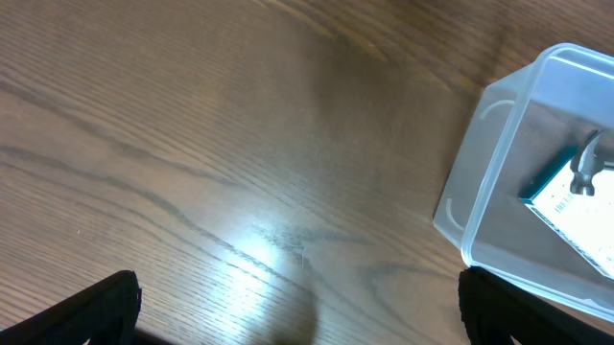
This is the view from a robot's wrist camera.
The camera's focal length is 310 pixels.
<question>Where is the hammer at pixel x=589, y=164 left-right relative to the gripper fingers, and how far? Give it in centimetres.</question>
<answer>It's 27.0 centimetres right.</answer>
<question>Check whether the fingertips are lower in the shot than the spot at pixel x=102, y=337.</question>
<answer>No.</answer>
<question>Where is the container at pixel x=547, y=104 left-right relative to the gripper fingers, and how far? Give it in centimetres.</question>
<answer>It's 24.9 centimetres right.</answer>
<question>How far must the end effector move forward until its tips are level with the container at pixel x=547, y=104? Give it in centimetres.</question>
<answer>Around 25.2 centimetres to go.</answer>
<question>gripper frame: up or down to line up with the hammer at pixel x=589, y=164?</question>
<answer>Shift down.</answer>
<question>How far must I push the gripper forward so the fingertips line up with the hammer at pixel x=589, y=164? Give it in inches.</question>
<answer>7.9 inches from the fingertips.</answer>
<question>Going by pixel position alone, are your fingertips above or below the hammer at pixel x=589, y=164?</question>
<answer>The fingertips appear below the hammer at pixel x=589, y=164 in the shot.</answer>
